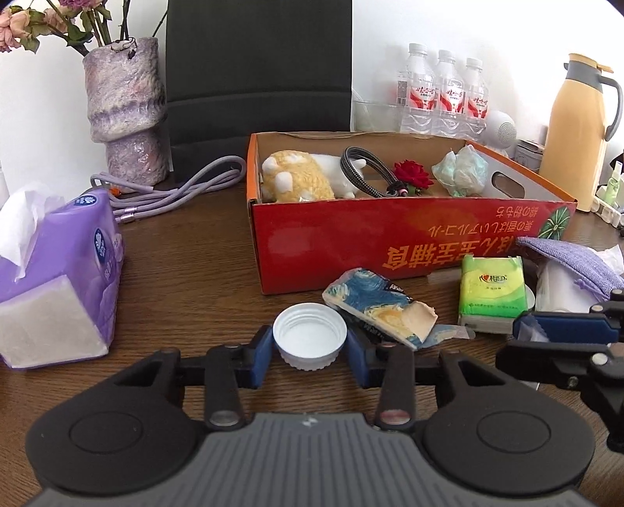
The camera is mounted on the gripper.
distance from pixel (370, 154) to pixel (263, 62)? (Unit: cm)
18.8
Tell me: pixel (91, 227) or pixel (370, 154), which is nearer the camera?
pixel (91, 227)
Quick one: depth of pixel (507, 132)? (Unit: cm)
43.9
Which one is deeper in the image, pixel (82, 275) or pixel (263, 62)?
pixel (263, 62)
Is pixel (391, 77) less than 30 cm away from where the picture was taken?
No.
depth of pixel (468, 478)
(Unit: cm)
3.6
